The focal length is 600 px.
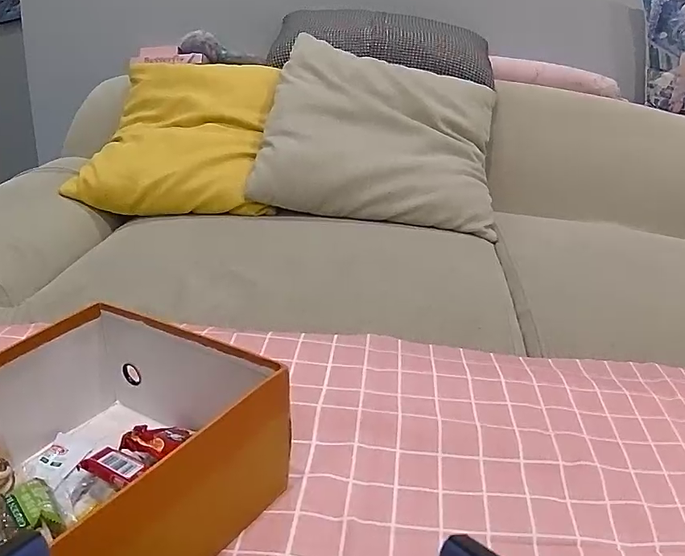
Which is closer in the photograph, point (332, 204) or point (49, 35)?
point (332, 204)

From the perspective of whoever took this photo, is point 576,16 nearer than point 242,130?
No

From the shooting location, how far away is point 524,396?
61.2 centimetres

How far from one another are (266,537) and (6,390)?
0.250m

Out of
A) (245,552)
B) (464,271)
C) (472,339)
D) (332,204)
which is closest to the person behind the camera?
(245,552)

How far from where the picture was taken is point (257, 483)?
42.4 cm

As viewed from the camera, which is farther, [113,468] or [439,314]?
[439,314]

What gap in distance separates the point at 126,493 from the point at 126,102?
1158 millimetres

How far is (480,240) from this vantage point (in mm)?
1042

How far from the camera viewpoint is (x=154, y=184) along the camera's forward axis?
3.552 feet

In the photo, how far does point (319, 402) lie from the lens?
0.581 meters

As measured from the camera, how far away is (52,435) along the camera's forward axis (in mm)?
492

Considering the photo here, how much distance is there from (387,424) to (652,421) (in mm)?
298

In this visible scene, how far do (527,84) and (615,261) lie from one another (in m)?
0.528

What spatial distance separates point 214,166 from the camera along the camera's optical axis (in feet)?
3.578

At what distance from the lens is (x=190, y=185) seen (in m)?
1.080

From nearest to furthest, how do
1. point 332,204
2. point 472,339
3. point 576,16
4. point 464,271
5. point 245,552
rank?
point 245,552 → point 472,339 → point 464,271 → point 332,204 → point 576,16

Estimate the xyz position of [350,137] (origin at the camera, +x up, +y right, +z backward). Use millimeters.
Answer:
(260, 20, -1092)

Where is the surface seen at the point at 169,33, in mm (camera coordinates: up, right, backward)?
(667, -426, -1466)

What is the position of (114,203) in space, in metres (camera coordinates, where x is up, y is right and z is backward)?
(0.155, -0.427, -1.093)

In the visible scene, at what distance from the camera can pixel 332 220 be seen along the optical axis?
1056 millimetres

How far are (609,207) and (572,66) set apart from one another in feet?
1.311

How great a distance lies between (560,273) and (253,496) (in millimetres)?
682
